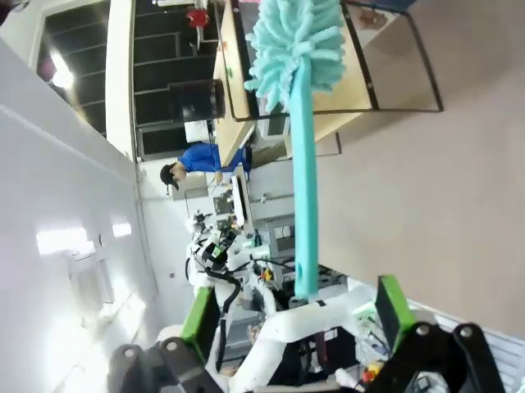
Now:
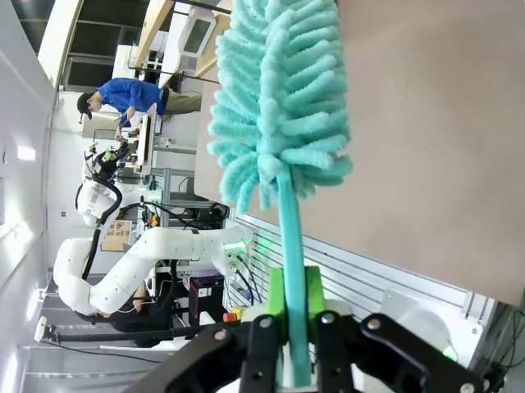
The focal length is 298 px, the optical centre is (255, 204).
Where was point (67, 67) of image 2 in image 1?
[139, 139]
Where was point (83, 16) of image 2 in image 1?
[138, 88]
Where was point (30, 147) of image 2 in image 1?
[125, 223]
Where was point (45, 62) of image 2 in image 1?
[116, 141]
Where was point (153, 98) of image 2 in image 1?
[238, 158]
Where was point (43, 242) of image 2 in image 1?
[156, 305]
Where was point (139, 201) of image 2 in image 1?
[248, 259]
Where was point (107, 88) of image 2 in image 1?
[188, 157]
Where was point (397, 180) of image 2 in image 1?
out of view
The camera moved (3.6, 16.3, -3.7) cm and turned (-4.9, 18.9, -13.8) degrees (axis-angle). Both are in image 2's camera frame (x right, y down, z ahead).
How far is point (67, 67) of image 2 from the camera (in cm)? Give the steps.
In image 1: (139, 139)
Lens distortion: too large to triangulate
Depth ~ 502.6 cm
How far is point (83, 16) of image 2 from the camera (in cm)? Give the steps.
In image 1: (138, 88)
Lens distortion: too large to triangulate
Depth ~ 480.5 cm
